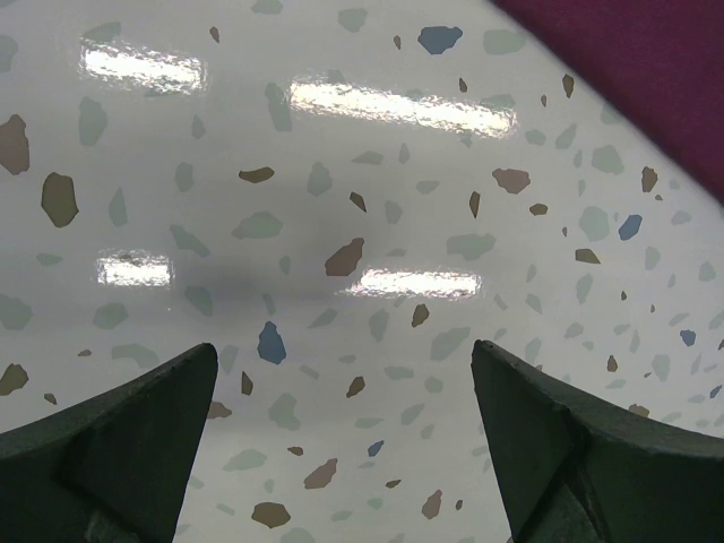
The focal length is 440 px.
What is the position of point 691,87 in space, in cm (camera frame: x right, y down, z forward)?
(16.0, -9.3, 21.6)

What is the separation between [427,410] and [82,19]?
0.740 feet

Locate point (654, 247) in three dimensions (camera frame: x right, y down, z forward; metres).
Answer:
(0.160, -0.016, 0.245)

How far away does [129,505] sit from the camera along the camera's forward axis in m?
0.091

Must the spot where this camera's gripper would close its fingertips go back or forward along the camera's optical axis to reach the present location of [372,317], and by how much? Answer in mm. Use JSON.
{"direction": "forward", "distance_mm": 66}

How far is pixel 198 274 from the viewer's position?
188 millimetres

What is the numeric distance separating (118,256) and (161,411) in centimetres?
9.7

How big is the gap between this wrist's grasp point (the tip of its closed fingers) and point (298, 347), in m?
0.066

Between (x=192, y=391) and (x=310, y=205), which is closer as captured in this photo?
(x=192, y=391)

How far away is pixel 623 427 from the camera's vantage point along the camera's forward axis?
7.7cm

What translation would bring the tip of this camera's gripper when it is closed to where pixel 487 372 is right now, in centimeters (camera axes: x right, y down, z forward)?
(4.3, 0.5, -1.6)

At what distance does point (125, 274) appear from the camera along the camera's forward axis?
0.592 feet

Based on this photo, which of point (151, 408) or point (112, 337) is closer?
point (151, 408)

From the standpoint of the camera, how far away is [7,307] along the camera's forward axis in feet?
0.568

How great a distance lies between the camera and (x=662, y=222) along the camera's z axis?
241mm

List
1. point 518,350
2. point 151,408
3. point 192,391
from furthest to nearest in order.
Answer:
point 518,350 → point 192,391 → point 151,408

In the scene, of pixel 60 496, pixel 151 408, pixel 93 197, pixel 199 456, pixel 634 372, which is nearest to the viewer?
pixel 60 496

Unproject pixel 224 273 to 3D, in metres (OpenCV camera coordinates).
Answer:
(-0.063, -0.001, 0.190)

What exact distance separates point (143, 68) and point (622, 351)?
11.14 inches

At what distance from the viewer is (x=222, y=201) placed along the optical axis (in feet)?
0.596

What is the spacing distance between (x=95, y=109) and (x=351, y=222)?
4.21 inches

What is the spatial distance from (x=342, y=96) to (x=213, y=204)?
0.069 m

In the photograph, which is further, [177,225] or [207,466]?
[207,466]

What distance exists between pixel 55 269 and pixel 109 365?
0.046m

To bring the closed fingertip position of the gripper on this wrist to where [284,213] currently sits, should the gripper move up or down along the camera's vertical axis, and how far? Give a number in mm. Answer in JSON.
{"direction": "up", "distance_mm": 51}

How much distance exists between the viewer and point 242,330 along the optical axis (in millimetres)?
199

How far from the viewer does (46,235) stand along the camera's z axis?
169mm
